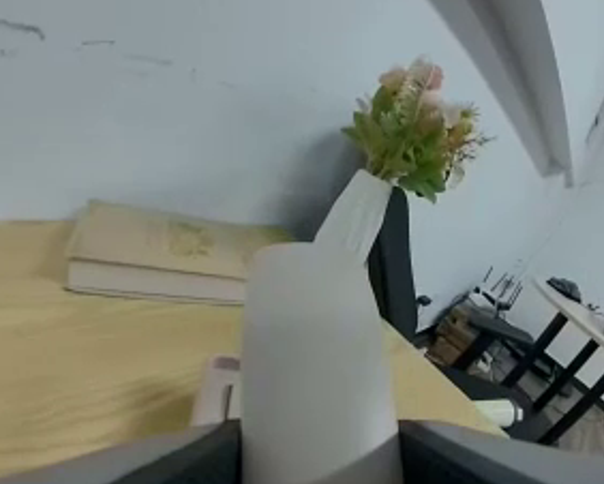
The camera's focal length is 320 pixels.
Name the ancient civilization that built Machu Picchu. the Inca
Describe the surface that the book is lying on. a light wooden tabletop
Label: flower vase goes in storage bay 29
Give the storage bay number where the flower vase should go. 29
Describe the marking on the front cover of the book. a golden-yellow emblem
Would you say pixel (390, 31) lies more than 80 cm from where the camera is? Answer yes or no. No.
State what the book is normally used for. reading
